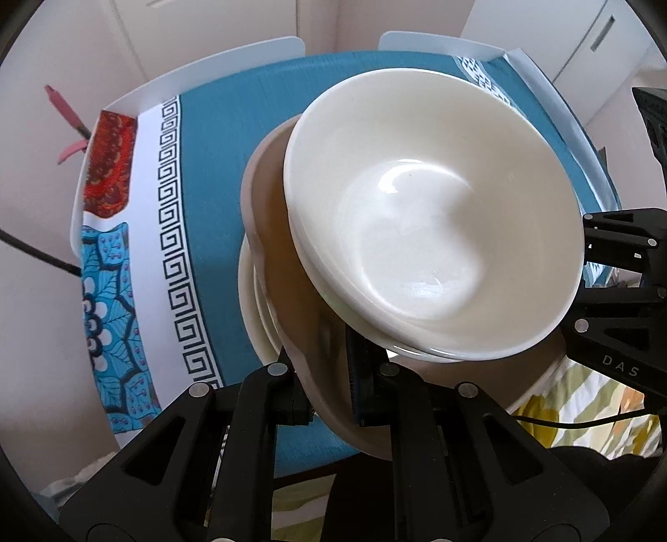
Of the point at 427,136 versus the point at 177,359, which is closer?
the point at 427,136

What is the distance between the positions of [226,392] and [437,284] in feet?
0.333

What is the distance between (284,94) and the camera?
260 millimetres

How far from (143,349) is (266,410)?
0.177 m

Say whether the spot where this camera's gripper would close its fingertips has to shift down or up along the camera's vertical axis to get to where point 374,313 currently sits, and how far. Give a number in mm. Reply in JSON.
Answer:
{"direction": "up", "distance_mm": 22}

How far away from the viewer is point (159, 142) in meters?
0.227

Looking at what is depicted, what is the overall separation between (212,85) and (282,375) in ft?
1.193

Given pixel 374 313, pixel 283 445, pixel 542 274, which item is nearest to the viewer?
pixel 374 313

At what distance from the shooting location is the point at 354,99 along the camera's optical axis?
9.3 centimetres

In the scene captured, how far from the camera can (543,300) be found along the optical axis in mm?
84

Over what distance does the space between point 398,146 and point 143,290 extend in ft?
0.737

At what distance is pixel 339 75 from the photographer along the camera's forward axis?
10.86 inches

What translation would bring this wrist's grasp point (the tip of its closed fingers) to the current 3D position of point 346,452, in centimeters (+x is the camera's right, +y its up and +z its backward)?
(1.1, -10.7, -2.4)

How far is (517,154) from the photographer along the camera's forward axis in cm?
10.0

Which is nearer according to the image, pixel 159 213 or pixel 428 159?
pixel 428 159

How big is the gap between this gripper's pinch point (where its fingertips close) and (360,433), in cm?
6.2

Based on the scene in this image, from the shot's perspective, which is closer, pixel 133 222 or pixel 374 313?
pixel 374 313

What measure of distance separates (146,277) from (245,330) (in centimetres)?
10.6

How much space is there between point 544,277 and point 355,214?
100mm

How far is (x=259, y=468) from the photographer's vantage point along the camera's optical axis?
0.042 meters

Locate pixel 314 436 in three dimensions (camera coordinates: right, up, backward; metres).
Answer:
(-0.013, -0.127, -0.157)

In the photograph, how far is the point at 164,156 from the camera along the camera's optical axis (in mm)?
222

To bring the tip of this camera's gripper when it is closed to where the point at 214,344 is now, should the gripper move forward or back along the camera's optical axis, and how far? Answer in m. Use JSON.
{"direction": "forward", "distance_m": 0.043}

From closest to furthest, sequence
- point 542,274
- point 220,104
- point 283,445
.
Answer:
point 542,274 → point 283,445 → point 220,104

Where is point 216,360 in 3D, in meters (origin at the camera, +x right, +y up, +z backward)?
(-0.088, -0.073, -0.170)

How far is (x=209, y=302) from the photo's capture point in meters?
0.183

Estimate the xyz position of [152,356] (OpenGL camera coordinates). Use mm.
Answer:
(-149, -77, -163)
